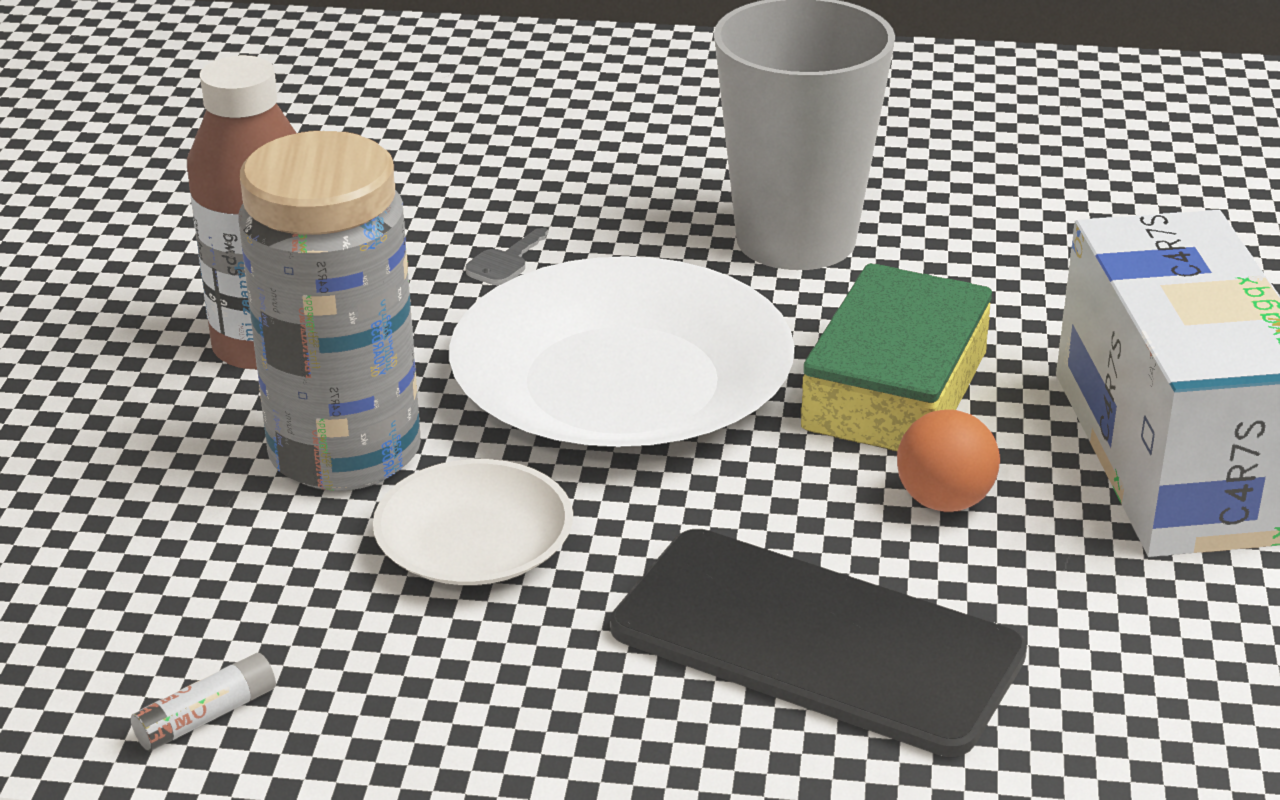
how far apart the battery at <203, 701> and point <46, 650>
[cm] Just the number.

7.8

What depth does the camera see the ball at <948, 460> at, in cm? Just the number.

84.3

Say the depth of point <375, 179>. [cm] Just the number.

81.6

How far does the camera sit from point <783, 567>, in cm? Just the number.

82.7

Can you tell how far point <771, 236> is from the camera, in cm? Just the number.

101.0

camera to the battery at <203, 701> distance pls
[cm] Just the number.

76.3

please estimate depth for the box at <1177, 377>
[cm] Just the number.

80.7

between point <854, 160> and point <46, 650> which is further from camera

point <854, 160>

